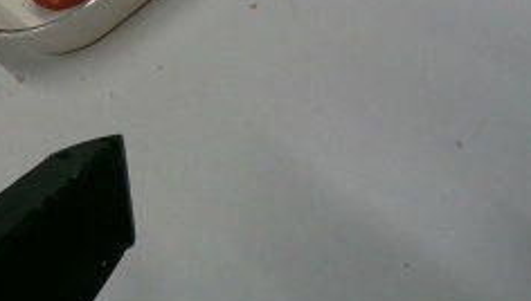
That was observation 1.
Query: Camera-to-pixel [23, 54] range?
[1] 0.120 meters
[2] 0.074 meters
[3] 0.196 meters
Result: 3
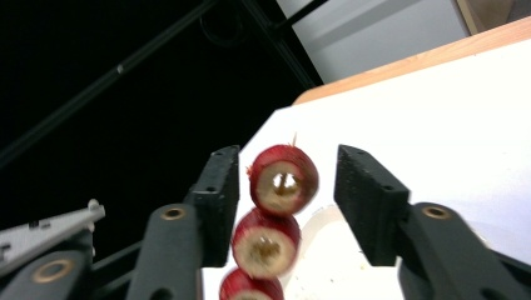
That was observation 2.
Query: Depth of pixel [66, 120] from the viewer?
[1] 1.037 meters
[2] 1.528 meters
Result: 1
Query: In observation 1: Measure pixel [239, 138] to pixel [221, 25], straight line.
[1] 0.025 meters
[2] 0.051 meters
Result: 2
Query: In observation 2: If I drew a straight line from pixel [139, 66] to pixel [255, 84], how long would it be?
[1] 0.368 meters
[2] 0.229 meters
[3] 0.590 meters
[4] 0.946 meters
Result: 3
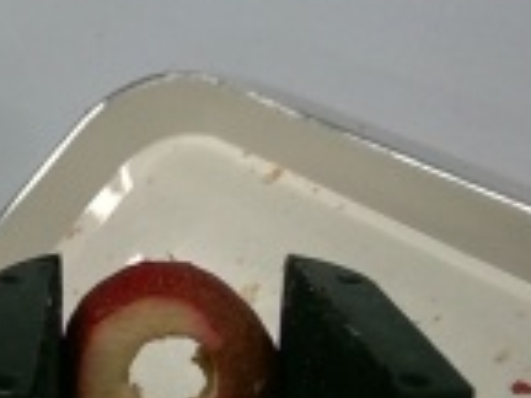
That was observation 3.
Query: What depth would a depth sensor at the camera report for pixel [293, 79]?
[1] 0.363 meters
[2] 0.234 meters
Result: 2
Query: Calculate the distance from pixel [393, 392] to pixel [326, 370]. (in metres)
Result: 0.015 meters
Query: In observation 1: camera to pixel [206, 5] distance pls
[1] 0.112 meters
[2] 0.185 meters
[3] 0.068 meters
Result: 2
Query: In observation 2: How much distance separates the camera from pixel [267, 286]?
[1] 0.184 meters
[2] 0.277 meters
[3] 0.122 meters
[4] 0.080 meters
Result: 3
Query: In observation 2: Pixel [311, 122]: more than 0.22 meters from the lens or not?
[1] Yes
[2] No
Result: 1
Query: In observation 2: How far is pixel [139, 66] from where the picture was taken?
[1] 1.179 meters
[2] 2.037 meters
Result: 1
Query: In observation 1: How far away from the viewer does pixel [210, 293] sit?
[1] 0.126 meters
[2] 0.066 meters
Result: 1
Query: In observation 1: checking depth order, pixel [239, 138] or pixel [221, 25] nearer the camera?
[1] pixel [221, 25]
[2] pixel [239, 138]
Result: 2
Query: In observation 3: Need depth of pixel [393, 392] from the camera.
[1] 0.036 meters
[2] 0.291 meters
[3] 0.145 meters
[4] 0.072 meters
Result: 4
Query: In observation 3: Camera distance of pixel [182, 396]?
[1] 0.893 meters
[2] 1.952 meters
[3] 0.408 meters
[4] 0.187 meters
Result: 4
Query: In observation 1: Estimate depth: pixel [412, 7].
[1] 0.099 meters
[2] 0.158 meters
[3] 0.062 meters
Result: 2
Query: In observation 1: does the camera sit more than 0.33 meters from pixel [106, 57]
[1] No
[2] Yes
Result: 1
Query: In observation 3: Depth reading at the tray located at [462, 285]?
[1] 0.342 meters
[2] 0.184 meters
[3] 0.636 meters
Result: 2
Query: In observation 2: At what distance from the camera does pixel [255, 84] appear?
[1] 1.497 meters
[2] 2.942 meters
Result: 1
